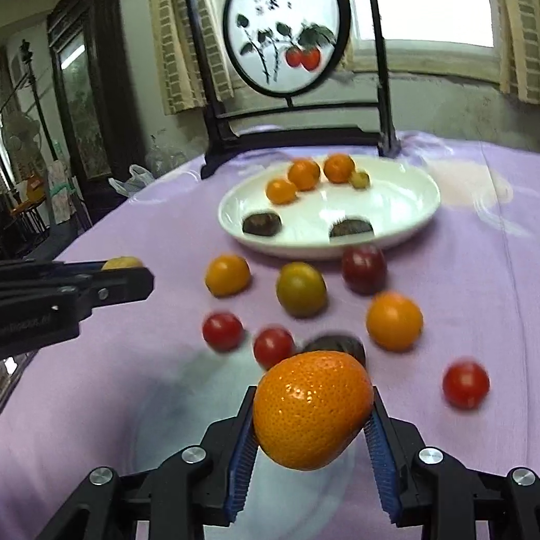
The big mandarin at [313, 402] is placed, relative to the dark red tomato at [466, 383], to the left in this shot.
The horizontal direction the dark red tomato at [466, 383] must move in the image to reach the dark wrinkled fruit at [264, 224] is left.
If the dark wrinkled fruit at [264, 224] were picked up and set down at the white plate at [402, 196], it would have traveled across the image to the right.
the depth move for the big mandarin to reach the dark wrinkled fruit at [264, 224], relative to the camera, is farther
